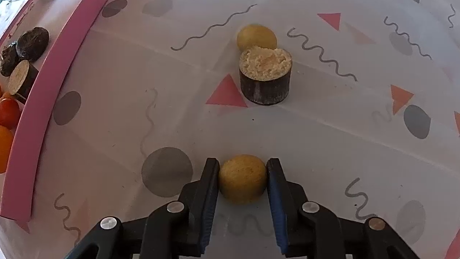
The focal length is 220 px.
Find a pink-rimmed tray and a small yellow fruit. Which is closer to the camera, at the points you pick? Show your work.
Pink-rimmed tray: at (66, 56), depth ≈ 14.6 cm
Small yellow fruit: at (242, 180), depth ≈ 10.1 cm
Compare the depths: 10.1 < 14.6
Closer to the camera: small yellow fruit
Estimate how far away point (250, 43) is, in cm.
14.4
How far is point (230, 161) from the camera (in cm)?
10.7
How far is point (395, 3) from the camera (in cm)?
19.2
